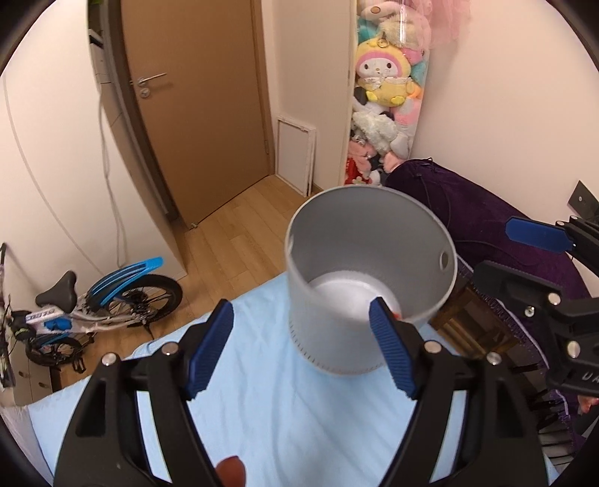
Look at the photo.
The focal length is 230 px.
> Estimate the distance that separates the spot at column 397, row 334 and the spot at column 417, row 364. Report lengths in inches. Use a full sentence.
Taking depth into account, the spot at column 397, row 334 and the spot at column 417, row 364 are 0.7 inches apart.
> Estimate the distance that separates the spot at column 323, row 197 and the spot at column 267, row 156. Report lengths in inches. Use a full sentence.
Taking depth into account, the spot at column 323, row 197 and the spot at column 267, row 156 are 59.7 inches apart.
> Estimate the distance that separates the spot at column 407, row 281 and the spot at column 262, row 398. Report lengths in inches. Use a full sentence.
Taking depth into account, the spot at column 407, row 281 and the spot at column 262, row 398 are 14.2 inches apart.
> What distance separates the spot at column 323, row 197 from the camera (inches)? Use a full sentence.
In this image, the depth of the spot at column 323, row 197 is roughly 13.1 inches.
> depth from camera for the spot at column 407, row 281
Report lengths in inches. Use a full sentence.
The spot at column 407, row 281 has a depth from the camera of 14.9 inches.
> Along the viewing direction, how far away is the spot at column 417, row 364 (inches)? Use a full sentence.
The spot at column 417, row 364 sits 2.7 inches from the camera.
> Between the spot at column 262, row 398 and the spot at column 397, row 334, which is at greater depth? Use a full sentence.
As for the spot at column 262, row 398 and the spot at column 397, row 334, the farther away is the spot at column 262, row 398.
